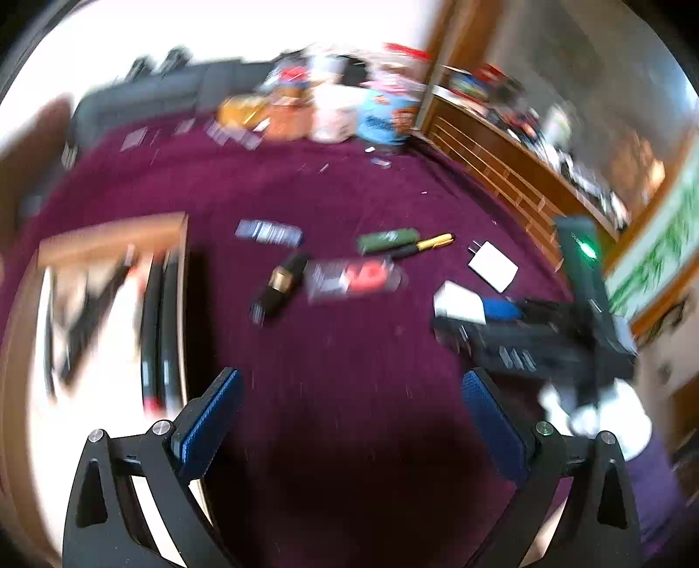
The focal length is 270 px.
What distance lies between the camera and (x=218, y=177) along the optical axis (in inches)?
12.13

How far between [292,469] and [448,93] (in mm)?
1507

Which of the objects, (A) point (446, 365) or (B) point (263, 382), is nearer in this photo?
(B) point (263, 382)

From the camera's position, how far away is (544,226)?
779 mm

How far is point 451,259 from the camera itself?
308mm

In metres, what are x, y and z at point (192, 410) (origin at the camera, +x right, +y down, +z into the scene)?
(-0.055, 0.041, 0.076)

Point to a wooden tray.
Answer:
(113,237)

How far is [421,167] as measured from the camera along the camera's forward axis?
1.504 feet

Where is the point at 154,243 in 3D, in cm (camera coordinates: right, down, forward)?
(-17.7, -4.6, 19.2)

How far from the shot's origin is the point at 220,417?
0.281 ft

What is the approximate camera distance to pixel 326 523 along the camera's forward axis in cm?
12.3

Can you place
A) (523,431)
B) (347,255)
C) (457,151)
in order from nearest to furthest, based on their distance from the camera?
1. (523,431)
2. (347,255)
3. (457,151)

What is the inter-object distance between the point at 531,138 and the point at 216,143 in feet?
3.467

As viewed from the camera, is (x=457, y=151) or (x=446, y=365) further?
(x=457, y=151)

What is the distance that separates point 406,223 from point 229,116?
423 millimetres

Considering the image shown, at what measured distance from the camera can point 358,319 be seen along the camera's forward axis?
22.6cm

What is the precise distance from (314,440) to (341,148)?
1.487ft

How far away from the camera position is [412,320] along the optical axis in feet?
0.782
